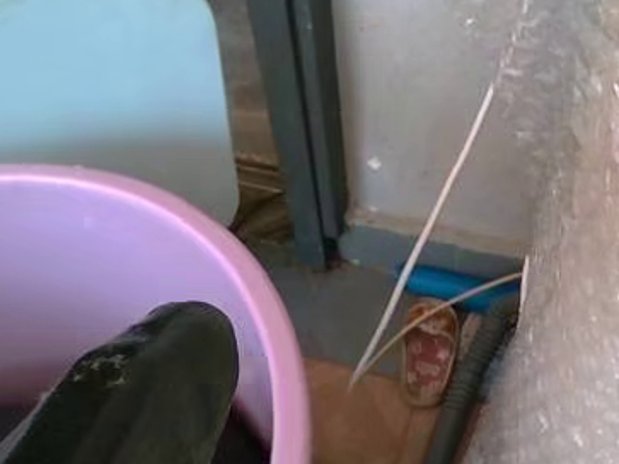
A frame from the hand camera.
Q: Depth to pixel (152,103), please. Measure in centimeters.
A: Approx. 44.0 cm.
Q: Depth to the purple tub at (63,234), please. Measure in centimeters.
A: Approx. 38.5 cm.
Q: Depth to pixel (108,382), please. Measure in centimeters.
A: Approx. 7.3 cm.
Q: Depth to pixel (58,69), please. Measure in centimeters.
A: Approx. 41.5 cm.
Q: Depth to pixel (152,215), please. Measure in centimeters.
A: Approx. 34.0 cm.
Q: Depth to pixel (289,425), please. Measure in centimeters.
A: Approx. 23.2 cm.
